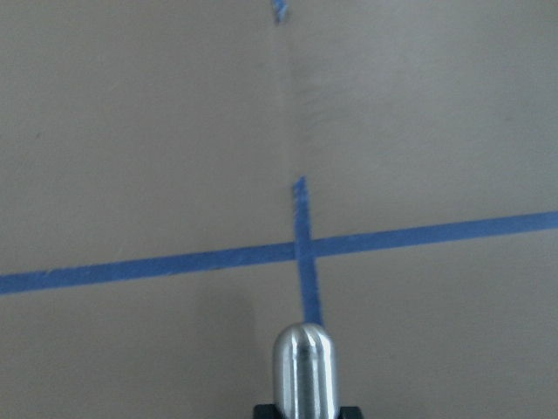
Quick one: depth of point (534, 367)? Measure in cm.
around 19.6 cm
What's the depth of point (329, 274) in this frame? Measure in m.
around 0.204 m
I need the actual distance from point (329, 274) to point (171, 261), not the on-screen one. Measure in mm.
around 79 mm
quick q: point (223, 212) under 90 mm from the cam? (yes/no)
no
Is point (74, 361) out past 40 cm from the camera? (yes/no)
no
